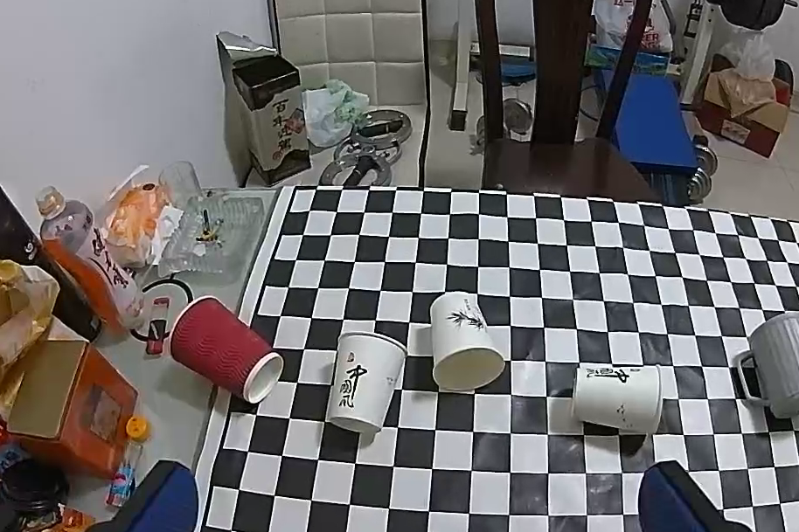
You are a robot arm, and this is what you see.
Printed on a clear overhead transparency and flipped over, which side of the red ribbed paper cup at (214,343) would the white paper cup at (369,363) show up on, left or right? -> Left
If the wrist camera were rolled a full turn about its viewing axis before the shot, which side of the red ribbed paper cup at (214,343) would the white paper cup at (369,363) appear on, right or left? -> Right
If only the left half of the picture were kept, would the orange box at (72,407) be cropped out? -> No
